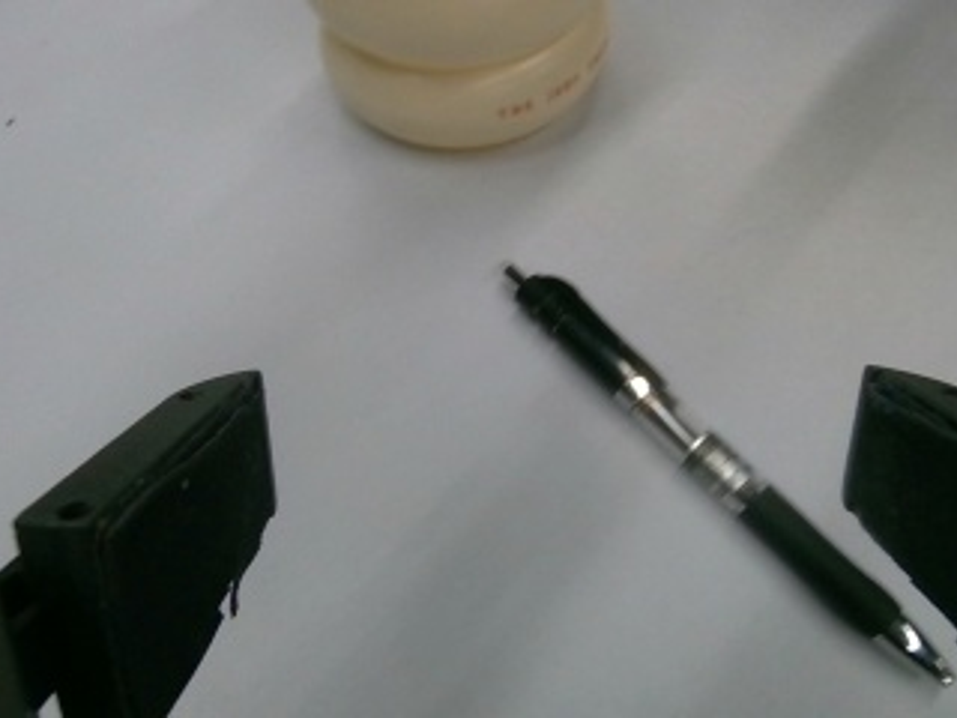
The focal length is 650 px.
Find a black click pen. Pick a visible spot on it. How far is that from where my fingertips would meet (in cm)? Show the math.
Where the fingertips would meet: pixel (546, 402), depth ~ 11.4 cm
Black click pen: pixel (548, 300), depth ~ 18.8 cm
Forward = object depth - fingertip depth = 18.8 - 11.4 = 7.4 cm
Right of the fingertips ~ 0.7 cm
Down from the fingertips ~ -2.4 cm
Total distance = sqrt(forward**2 + right**2 + down**2) = sqrt(7.4**2 + 0.7**2 + (-2.4)**2) = 7.8 cm
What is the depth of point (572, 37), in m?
0.205
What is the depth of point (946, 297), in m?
0.193
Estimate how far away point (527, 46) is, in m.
0.191
